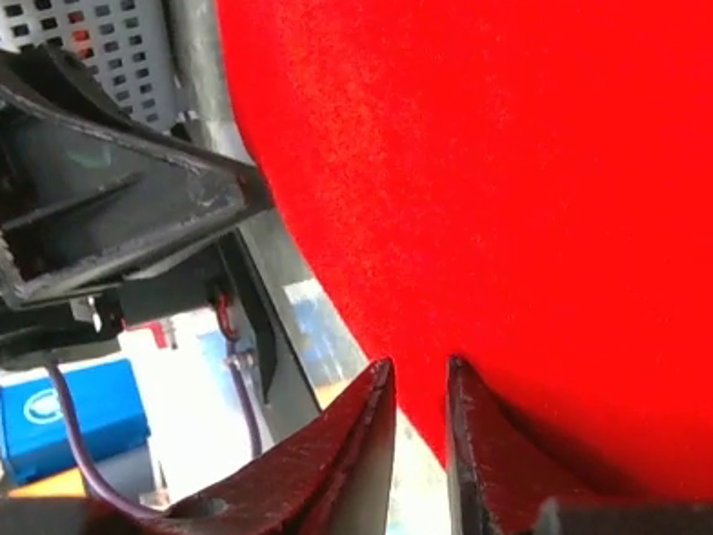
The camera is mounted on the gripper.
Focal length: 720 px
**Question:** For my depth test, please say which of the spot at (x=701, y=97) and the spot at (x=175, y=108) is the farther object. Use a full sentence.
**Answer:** For the spot at (x=701, y=97) versus the spot at (x=175, y=108), the deeper object is the spot at (x=175, y=108).

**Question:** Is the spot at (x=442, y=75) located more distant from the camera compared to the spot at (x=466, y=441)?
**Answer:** yes

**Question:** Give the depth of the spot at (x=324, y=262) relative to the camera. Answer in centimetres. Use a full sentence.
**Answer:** The scene depth at the spot at (x=324, y=262) is 21.0 centimetres.

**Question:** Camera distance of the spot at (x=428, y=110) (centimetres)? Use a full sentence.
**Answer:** Relative to the camera, the spot at (x=428, y=110) sits at a depth of 13.1 centimetres.

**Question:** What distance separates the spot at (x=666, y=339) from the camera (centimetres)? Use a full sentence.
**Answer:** The camera's distance to the spot at (x=666, y=339) comes out to 8.6 centimetres.

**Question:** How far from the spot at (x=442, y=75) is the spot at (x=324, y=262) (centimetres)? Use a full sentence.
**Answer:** Going straight from the spot at (x=324, y=262) to the spot at (x=442, y=75) covers 9.6 centimetres.

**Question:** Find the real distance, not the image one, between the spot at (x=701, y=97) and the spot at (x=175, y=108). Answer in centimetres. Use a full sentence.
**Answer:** The segment joining the spot at (x=701, y=97) and the spot at (x=175, y=108) has a length of 43.2 centimetres.

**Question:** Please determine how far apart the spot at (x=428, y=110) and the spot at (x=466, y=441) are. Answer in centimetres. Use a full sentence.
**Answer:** From the spot at (x=428, y=110) to the spot at (x=466, y=441) it is 6.3 centimetres.

